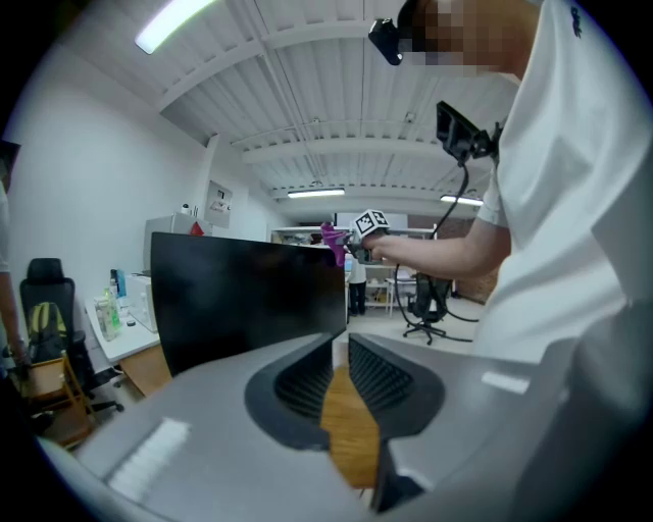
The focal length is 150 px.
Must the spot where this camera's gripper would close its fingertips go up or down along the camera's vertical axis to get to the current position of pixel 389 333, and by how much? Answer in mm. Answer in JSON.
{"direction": "down", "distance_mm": 963}

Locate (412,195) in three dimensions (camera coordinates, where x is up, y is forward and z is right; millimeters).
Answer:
(1415, 2957, 1750)

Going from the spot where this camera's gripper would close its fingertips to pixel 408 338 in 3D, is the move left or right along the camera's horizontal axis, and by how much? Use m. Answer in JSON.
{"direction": "right", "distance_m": 1.001}

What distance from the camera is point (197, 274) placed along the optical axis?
0.674 ft

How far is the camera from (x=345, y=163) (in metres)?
2.324

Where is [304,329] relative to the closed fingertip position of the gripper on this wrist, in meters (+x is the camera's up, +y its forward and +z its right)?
(-0.140, 0.295, -0.083)

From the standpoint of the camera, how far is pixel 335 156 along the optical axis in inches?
84.09

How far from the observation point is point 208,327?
211 millimetres

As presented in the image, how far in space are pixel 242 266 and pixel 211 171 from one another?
6.761 ft

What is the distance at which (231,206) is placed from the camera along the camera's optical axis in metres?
1.886

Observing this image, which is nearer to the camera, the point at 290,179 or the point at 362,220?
the point at 362,220

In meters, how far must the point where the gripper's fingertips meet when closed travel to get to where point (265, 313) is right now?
0.261

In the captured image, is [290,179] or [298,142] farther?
[290,179]

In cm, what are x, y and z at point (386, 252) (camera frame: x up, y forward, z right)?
(2.3, 41.2, 15.1)

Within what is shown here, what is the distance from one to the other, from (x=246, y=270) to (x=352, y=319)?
96.01 inches

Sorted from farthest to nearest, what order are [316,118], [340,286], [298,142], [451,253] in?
1. [298,142]
2. [316,118]
3. [340,286]
4. [451,253]

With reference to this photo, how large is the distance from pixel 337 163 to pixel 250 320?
2.709 m

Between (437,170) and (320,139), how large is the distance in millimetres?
2034

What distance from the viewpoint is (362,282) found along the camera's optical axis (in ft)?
8.615

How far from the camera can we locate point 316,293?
0.459 m

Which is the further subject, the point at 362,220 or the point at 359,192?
the point at 359,192

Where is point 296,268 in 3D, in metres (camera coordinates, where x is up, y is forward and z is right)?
(-0.021, 0.398, -0.092)

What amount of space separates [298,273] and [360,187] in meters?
3.193

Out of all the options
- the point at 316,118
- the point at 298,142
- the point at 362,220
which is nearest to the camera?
the point at 362,220

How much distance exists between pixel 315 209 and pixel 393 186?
71.27 inches

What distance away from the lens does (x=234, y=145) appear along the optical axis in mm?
1671

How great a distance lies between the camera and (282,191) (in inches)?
127.42
